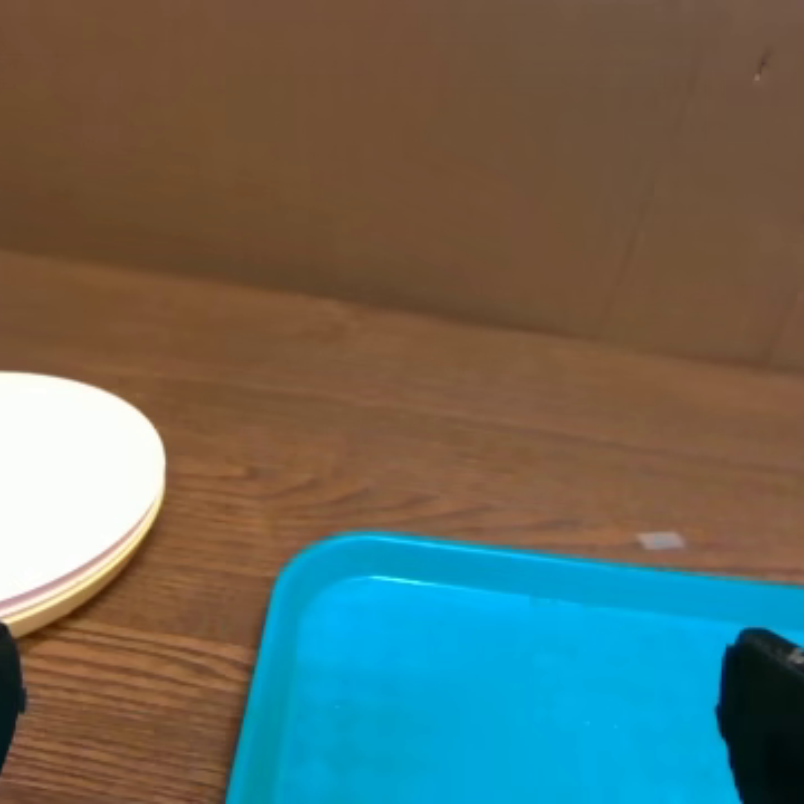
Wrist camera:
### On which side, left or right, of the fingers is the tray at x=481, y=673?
right

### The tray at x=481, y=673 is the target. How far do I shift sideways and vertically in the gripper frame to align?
right 4.7 cm, down 15.9 cm

